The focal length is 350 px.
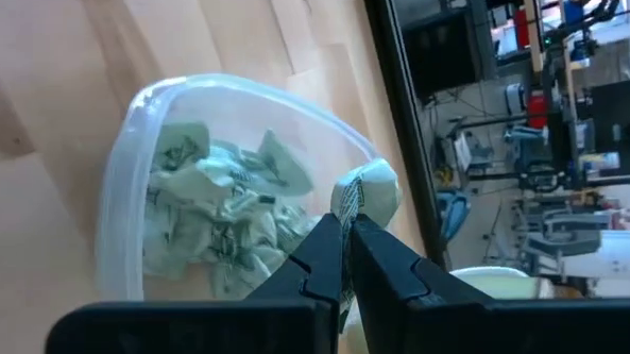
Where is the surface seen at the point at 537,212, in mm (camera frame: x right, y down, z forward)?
(2613, 413, 4010)

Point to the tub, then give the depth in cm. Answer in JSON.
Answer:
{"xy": [132, 165], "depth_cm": 9.4}

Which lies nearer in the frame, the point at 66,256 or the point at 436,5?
the point at 66,256

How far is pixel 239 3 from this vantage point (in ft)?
0.61

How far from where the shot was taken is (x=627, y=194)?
3869 millimetres

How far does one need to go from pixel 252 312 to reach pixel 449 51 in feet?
8.34

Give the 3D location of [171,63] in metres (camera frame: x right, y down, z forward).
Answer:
(-0.063, -0.050, 0.152)

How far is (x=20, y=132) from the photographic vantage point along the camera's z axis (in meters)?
0.11

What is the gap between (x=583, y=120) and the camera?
96.15 inches

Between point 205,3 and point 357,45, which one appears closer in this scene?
point 205,3

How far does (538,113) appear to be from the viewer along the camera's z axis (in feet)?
9.49

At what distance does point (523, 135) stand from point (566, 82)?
719 millimetres

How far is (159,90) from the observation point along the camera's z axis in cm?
10.6

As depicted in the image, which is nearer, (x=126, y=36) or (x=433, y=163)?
(x=126, y=36)

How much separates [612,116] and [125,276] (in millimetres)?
3110

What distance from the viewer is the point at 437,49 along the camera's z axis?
2291mm

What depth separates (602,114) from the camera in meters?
2.36

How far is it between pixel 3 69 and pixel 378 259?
12.6 centimetres
